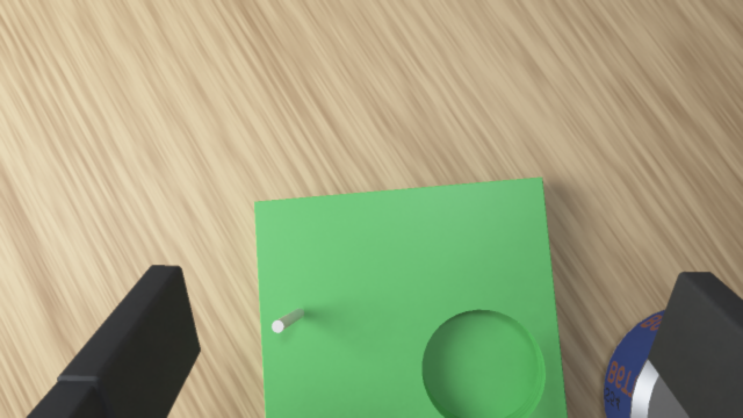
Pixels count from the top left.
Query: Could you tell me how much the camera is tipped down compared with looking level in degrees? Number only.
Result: 83
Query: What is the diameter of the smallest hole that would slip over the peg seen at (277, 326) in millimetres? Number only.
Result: 5
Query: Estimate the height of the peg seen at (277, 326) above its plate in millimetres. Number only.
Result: 32
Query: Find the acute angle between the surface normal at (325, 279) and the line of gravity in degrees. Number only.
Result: 0
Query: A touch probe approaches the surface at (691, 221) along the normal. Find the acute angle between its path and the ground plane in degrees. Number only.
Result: 90
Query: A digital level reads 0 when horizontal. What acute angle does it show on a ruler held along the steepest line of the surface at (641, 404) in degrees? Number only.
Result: 45
